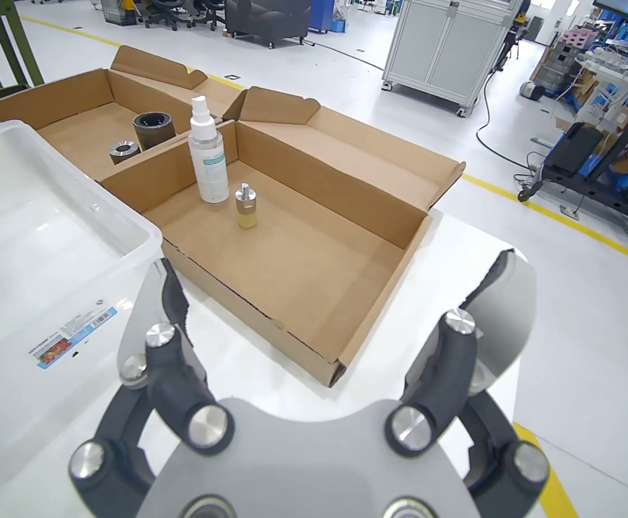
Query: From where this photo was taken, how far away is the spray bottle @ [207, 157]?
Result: Around 317 millimeters.
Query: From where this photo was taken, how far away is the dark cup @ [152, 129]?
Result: Around 360 millimeters.
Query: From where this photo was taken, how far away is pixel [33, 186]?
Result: Around 348 millimeters.
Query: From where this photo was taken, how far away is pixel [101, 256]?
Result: Around 311 millimeters.
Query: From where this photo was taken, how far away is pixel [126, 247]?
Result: Around 283 millimeters.
